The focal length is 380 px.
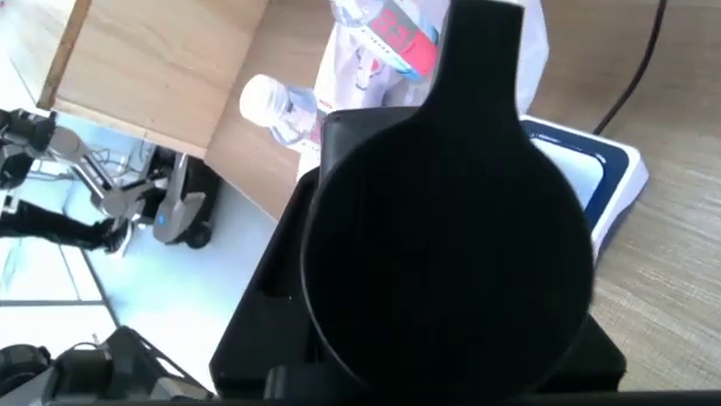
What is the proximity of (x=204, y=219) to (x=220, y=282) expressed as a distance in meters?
0.302

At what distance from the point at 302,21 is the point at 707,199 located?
54.5 centimetres

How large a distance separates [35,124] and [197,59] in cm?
92.5

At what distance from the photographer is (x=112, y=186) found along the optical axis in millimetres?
1564

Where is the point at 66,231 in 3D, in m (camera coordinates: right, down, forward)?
(-1.599, 0.153, 2.037)

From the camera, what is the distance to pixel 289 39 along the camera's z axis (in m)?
0.610

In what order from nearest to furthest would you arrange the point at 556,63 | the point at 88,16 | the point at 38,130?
the point at 556,63
the point at 88,16
the point at 38,130

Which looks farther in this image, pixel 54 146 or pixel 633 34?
pixel 54 146

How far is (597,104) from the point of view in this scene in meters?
0.321

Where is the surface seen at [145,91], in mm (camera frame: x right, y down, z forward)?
(-353, -183, 619)

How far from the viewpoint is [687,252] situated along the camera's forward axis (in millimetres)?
266

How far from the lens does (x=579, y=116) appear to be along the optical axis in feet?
1.084

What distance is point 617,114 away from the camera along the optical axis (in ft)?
1.017

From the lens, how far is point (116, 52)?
56.9 cm

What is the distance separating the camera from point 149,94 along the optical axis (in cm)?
62.4

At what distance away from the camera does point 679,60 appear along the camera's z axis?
0.938 ft

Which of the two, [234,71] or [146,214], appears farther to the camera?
[146,214]

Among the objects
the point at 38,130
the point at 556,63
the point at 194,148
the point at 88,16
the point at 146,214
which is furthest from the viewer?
the point at 146,214

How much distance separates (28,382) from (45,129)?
0.978 metres

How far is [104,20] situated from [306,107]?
1.402 feet

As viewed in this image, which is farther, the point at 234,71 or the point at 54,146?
the point at 54,146

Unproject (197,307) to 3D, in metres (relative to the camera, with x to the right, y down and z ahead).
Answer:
(-0.714, 0.456, 1.664)

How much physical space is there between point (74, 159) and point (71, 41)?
1144 mm
